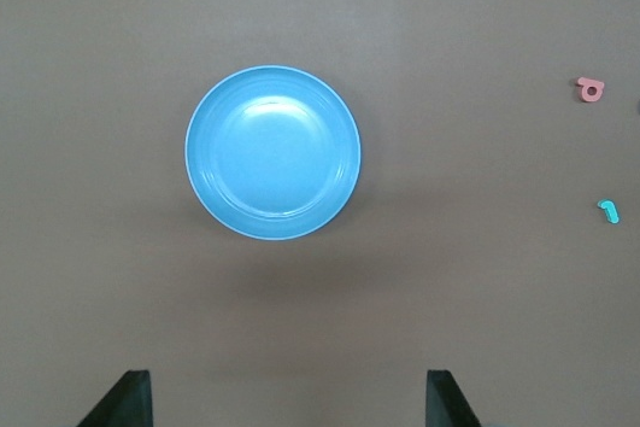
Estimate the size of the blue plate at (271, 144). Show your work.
Real span ≈ 19.5 cm
Opposite edges: (272, 66), (272, 239)
Span in pixels = 239 - 66 = 173 px
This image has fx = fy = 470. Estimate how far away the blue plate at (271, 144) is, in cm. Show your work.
Depth = focal length · real span / span in pixels = 470 · 19.5 / 173 = 53.0 cm
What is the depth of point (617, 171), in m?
0.565
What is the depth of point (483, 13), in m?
0.525
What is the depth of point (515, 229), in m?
0.577
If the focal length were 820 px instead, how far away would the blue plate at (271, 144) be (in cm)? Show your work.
Depth = focal length · real span / span in pixels = 820 · 19.5 / 173 = 92.4 cm
